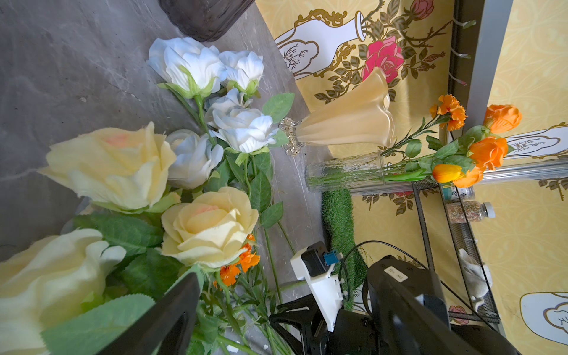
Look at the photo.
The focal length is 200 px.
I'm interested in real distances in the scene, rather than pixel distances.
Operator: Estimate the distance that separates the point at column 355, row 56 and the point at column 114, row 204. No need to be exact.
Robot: 60 centimetres
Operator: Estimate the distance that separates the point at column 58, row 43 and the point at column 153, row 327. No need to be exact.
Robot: 23 centimetres
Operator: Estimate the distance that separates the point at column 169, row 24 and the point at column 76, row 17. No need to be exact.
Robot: 10 centimetres
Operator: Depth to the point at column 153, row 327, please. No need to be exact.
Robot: 7 centimetres
